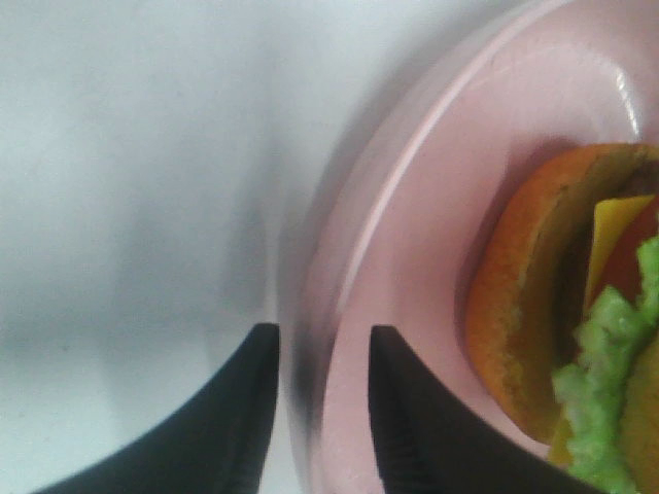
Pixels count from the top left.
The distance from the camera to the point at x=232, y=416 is 8cm.
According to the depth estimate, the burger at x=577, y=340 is 14cm from the camera.
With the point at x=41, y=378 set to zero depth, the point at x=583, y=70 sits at 6cm.
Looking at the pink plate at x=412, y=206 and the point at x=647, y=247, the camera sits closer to the point at x=647, y=247.
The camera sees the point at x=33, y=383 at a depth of 11cm.
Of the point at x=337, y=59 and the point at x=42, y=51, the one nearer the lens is the point at x=42, y=51.
